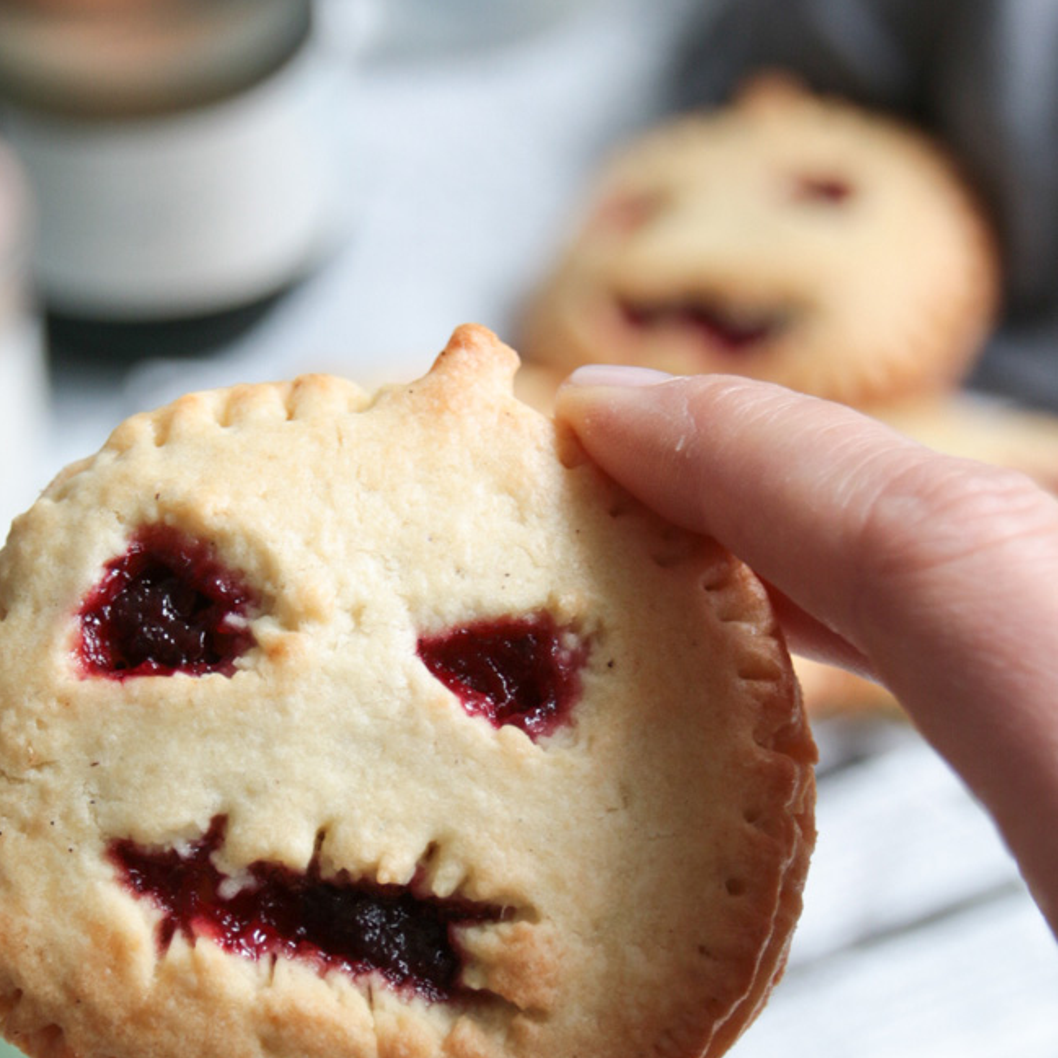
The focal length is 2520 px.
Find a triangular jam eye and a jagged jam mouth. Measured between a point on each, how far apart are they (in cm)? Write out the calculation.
Triangular jam eye: pixel (165, 610), depth: about 22.4 cm
Jagged jam mouth: pixel (304, 916), depth: about 22.1 cm
Offset across the image: about 3.0 cm
Depth offset = 22.4 - 22.1 = 0.3 cm
Distance = sqrt(offset across the image^2 + depth offset^2) = sqrt(3.0^2 + 0.3^2) = 3.0 cm
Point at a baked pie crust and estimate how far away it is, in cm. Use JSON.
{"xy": [364, 771], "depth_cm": 21.9}
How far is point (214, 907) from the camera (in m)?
0.221
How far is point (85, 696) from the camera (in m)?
0.220
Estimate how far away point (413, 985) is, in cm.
22.2
